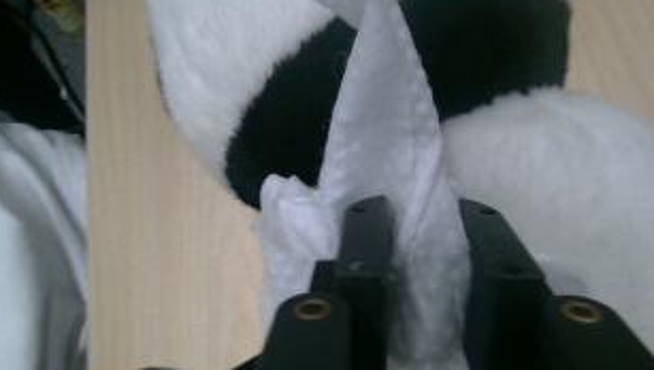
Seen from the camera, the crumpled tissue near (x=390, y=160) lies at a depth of 4.0 inches.
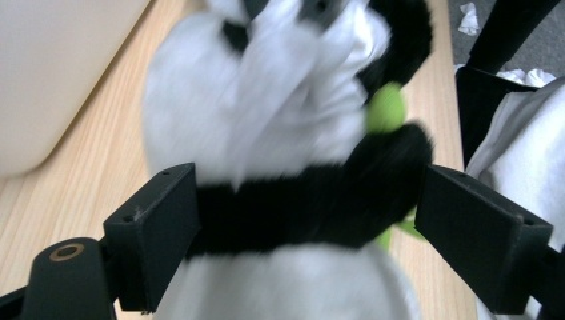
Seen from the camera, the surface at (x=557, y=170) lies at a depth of 10.4 inches.
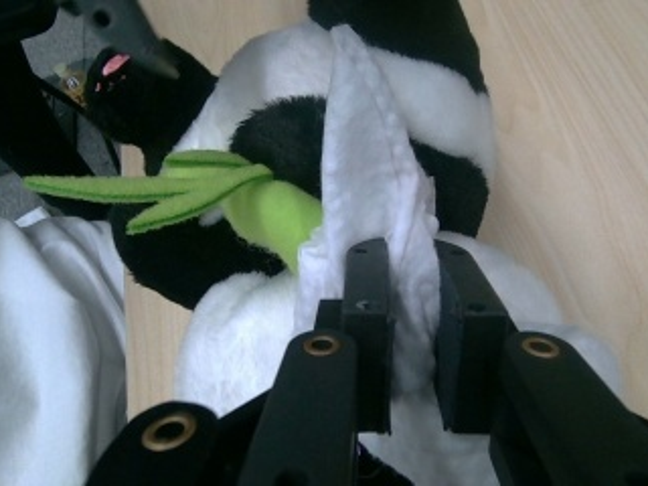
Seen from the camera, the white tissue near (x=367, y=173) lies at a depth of 3.5 inches.
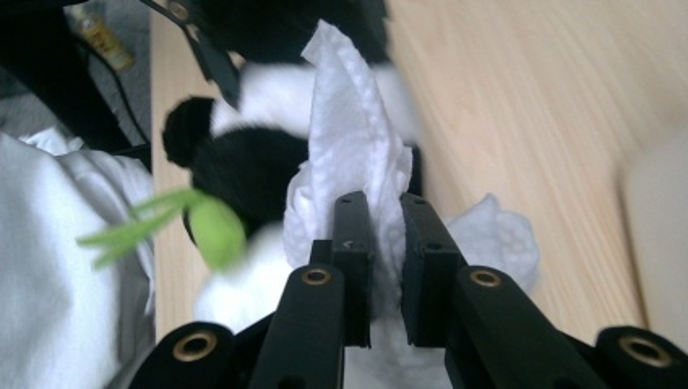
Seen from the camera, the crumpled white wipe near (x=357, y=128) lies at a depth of 3.5 inches.
